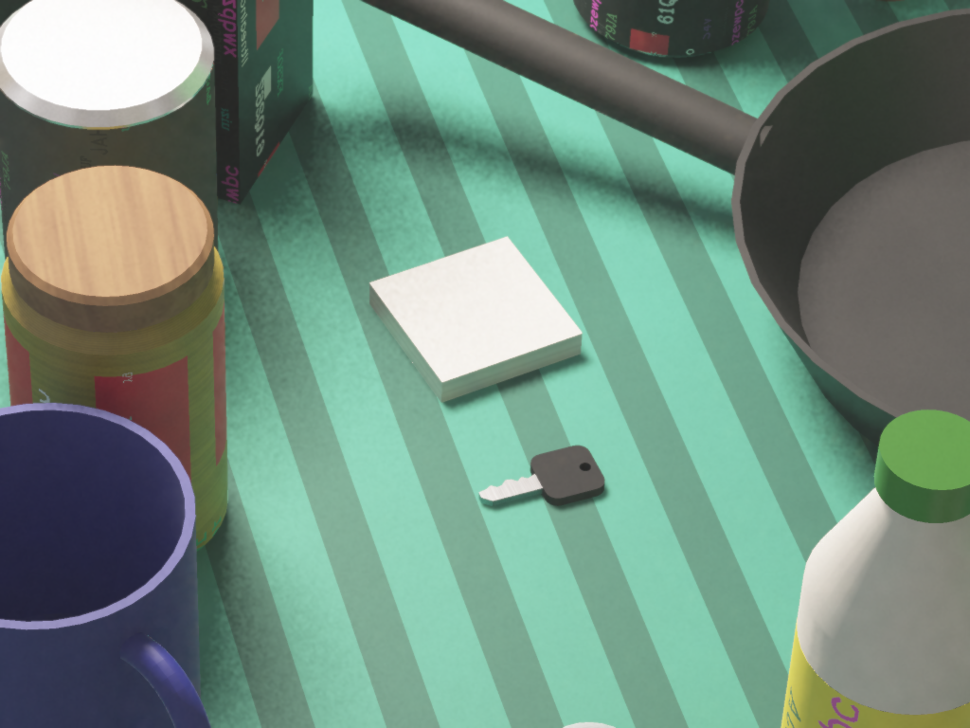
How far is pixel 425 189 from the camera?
1.313 metres

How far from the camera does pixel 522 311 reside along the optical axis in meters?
1.255

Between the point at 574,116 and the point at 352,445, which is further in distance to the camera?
the point at 574,116

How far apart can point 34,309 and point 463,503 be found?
0.178 meters

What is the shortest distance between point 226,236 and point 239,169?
2.4 centimetres

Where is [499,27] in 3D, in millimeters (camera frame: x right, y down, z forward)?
(5, -120, 1286)

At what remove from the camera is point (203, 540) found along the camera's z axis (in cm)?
117.4

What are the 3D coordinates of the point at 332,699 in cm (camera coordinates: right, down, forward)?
(-4.8, 10.6, 114.0)

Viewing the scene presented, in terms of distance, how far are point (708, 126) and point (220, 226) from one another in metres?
0.178

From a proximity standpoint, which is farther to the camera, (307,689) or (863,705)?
(307,689)

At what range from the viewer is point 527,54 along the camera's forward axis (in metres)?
1.285

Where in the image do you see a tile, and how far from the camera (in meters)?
[475,318], 1.251 meters

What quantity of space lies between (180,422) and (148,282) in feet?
0.187

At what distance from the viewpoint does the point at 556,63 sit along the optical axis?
4.210 ft

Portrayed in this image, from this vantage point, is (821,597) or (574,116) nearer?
(821,597)

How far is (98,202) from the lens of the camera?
1.115 m

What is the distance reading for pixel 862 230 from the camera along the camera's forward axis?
1300 millimetres

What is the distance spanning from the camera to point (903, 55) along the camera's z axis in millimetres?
1321
